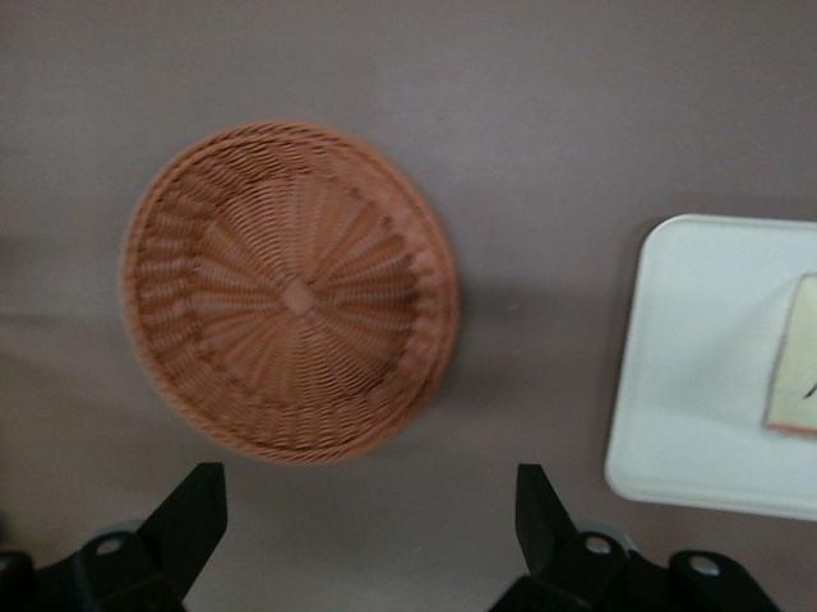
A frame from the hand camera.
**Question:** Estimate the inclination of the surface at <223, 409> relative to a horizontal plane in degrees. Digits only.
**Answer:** 56

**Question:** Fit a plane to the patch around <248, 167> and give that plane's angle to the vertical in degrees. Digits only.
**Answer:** 30

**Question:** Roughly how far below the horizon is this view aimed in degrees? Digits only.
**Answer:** 77

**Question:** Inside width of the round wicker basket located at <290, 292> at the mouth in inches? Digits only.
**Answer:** 11

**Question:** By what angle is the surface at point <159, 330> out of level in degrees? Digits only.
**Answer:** 55

